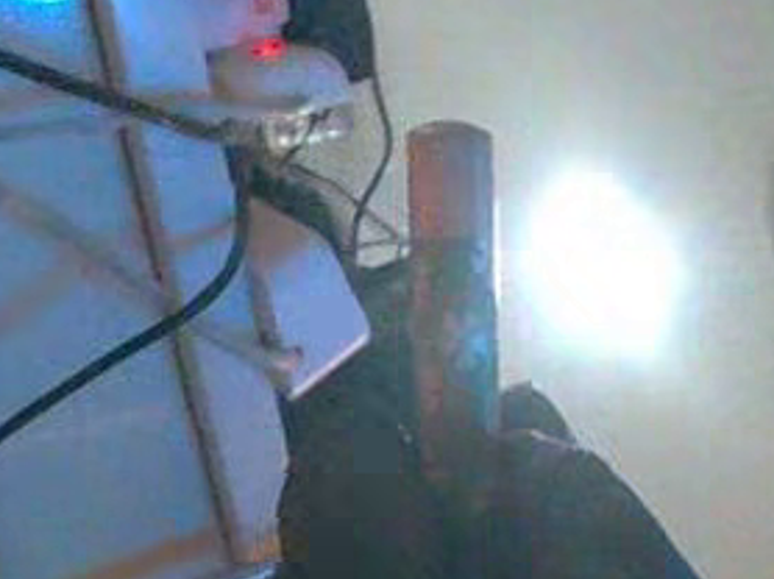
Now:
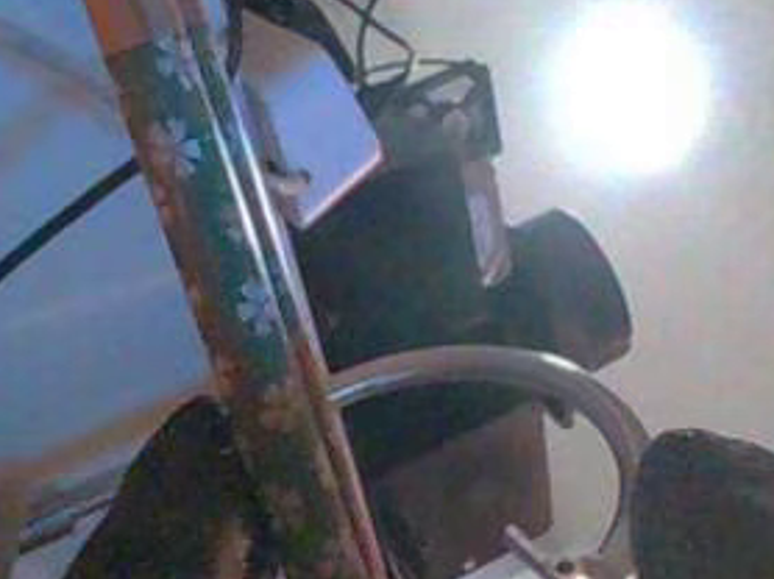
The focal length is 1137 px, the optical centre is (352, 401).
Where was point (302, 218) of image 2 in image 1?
[291, 390]
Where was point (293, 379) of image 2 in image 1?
moved
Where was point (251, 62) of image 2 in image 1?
[255, 246]
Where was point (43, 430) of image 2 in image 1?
[26, 574]
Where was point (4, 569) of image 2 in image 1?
out of view
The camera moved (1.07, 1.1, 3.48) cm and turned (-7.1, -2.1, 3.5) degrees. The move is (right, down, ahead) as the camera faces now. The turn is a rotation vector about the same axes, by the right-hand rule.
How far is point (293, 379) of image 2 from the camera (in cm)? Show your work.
Match in image 1: it moved, so can't triangulate
Depth by eye ≈ 8.9 cm
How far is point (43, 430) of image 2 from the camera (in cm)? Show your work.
Match in image 1: (26, 574)
Lens distortion: small
Without the rotation = (26, 574) rotated by (7.1, 2.1, -3.5) degrees = (81, 449)
Parallax in x = 81 - 43 = 38 px
Pixels from centre = 81 - 352 = -271 px
Depth = (focal length · move right - pixels from centre · move ahead) / parallax = (1137 · 1.07 - (-271) · 3.48) / 38 = (1216.59 - (-943.08)) / 38 = 2159.67 / 38 = 56.8 cm
